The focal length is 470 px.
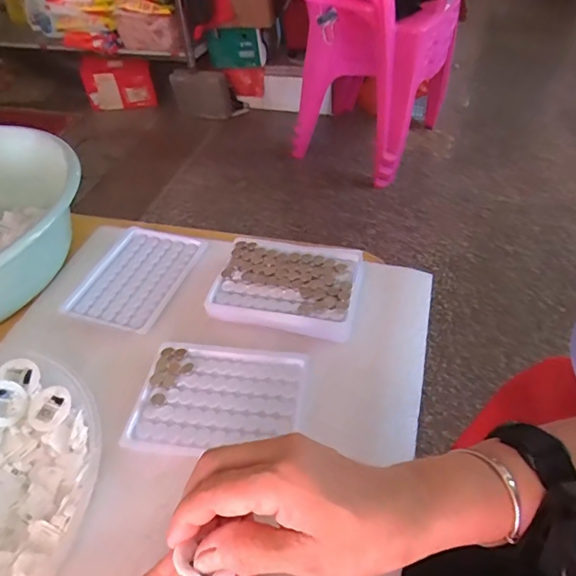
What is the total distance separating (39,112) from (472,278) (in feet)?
7.203

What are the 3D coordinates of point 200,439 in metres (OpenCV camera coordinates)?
(-0.065, 0.112, 0.347)

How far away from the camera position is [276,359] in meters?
0.391

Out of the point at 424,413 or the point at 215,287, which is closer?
the point at 215,287

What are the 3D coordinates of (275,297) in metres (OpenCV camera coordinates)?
(-0.012, 0.008, 0.422)

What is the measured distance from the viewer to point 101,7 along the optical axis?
2.050 meters

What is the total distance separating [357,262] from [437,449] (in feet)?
2.624

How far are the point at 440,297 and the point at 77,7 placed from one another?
200.0cm

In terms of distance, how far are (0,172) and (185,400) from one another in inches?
15.29

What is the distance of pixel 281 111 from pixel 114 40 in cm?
83.4

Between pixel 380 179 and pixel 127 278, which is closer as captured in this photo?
pixel 127 278

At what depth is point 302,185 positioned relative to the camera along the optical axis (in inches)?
70.52

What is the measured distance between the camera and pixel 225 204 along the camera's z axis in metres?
1.723

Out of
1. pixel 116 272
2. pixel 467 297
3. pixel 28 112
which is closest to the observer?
pixel 116 272

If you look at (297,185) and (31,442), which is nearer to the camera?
(31,442)

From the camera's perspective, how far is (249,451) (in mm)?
251

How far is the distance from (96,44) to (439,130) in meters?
1.645

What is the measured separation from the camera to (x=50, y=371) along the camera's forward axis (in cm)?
36.4

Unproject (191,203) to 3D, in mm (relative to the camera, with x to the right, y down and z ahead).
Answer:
(-362, -315, 1752)

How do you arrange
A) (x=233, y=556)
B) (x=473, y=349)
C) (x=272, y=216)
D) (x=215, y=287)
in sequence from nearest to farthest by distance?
(x=233, y=556) → (x=215, y=287) → (x=473, y=349) → (x=272, y=216)

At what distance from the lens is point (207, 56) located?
7.367 ft

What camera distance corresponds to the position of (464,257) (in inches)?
59.74

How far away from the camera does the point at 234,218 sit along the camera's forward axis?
1.673 metres
